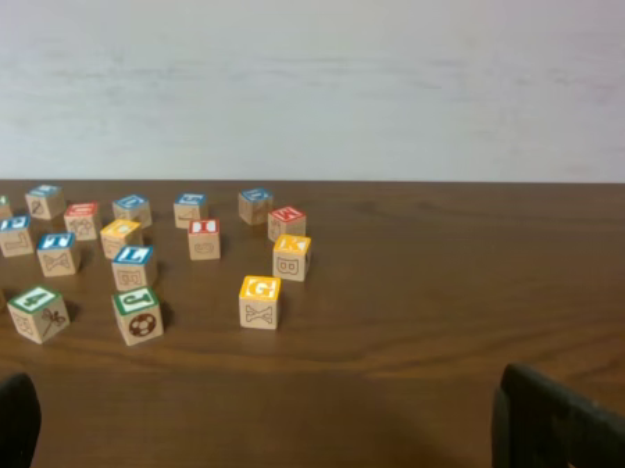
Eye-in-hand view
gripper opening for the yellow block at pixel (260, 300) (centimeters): 3.1
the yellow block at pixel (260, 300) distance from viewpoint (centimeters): 34.7
